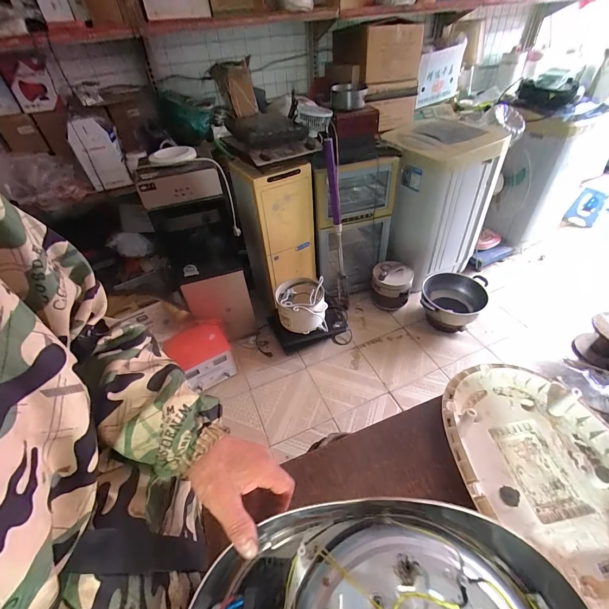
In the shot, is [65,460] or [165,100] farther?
[165,100]

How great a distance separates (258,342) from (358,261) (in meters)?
0.670

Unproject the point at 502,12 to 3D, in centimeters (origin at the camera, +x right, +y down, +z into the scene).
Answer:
(81.6, -120.1, 129.7)

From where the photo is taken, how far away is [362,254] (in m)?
1.644

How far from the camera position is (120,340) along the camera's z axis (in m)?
0.362

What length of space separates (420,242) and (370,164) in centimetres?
58.5

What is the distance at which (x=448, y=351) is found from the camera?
1512 millimetres

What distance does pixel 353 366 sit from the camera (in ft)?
4.892

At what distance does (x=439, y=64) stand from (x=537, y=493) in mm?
1449

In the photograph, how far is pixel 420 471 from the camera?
0.471m

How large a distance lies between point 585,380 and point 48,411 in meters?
1.755

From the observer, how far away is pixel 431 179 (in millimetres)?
1335

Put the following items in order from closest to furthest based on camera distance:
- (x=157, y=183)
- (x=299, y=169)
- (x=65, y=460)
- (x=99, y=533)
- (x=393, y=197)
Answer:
(x=65, y=460)
(x=99, y=533)
(x=157, y=183)
(x=299, y=169)
(x=393, y=197)

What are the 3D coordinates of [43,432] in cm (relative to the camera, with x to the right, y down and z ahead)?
(-18.3, 9.0, 22.2)

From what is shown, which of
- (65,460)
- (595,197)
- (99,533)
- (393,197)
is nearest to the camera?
(65,460)

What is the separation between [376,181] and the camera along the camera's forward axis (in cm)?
136.2

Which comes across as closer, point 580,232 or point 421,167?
point 421,167

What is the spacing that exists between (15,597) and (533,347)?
6.058ft

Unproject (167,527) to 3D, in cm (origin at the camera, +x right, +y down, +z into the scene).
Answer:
(-14.7, 24.0, 33.9)

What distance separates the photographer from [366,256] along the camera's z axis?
1645 mm

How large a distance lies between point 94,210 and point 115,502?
1561 millimetres

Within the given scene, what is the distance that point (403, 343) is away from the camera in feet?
5.137

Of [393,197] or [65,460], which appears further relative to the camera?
[393,197]
